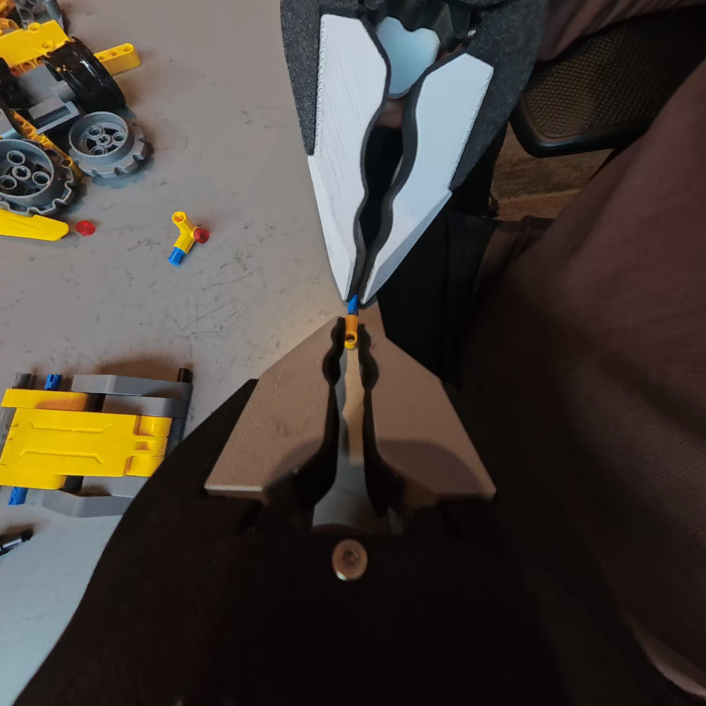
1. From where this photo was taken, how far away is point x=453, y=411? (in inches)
The camera is 3.3 inches from point x=453, y=411.
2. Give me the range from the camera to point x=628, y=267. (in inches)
It's roughly 5.3 inches from the lens.
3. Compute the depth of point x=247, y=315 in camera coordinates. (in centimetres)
It's 15.6 centimetres away.
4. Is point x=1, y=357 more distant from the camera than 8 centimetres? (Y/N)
Y
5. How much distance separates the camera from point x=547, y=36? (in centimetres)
It's about 19.5 centimetres away.
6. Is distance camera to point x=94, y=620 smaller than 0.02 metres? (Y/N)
N
